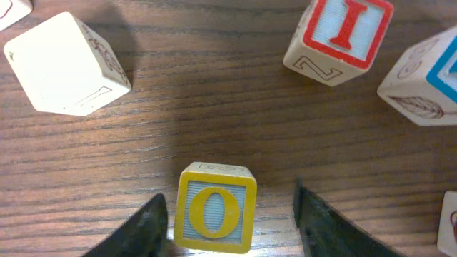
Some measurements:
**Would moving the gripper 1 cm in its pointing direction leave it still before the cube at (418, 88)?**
Yes.

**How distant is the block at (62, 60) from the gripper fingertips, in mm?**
Approximately 88 mm.

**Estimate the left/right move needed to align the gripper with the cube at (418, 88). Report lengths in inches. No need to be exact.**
Right 3 in.

